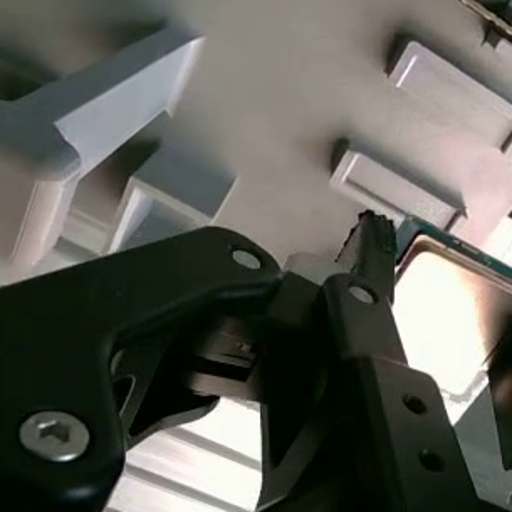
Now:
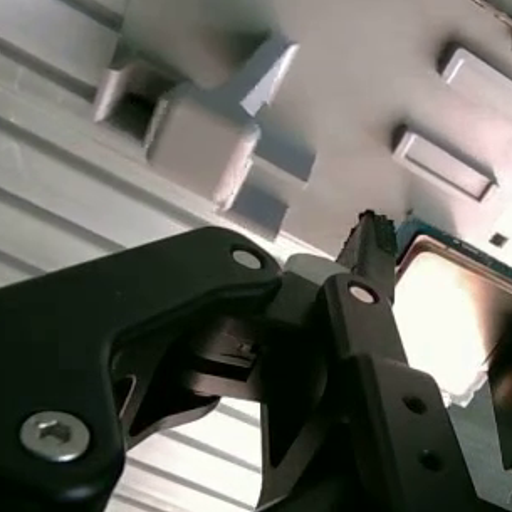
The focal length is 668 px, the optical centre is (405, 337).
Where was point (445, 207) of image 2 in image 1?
hidden
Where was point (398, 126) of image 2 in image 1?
[338, 142]
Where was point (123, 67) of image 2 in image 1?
out of view
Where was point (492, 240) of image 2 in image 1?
hidden
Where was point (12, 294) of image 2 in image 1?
on the gripper
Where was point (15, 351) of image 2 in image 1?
on the gripper
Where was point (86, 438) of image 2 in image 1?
on the gripper
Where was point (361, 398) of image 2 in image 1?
on the gripper
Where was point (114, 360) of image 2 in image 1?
on the gripper
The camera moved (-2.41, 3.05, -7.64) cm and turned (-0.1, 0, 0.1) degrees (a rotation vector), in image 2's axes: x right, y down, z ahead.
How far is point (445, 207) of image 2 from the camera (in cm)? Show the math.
In image 1: hidden, so can't triangulate
Depth by eye ≈ 37.6 cm
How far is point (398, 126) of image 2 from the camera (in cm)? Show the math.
In image 1: (338, 142)
Lens distortion: small
Without the rotation = (338, 142) rotated by (0.1, 0, -0.1) degrees = (338, 141)
Parallax in x = 338 - 398 = -60 px
Pixels from centre = 338 - 405 = -67 px
Depth = (focal length × move right - pixels from centre × move ahead) / parallax = (668 × (-2.41) - (-67) × (-7.64)) / (-60) = (-1609.88 - 511.88) / (-60) = -2121.76 / (-60) = 35.4 cm
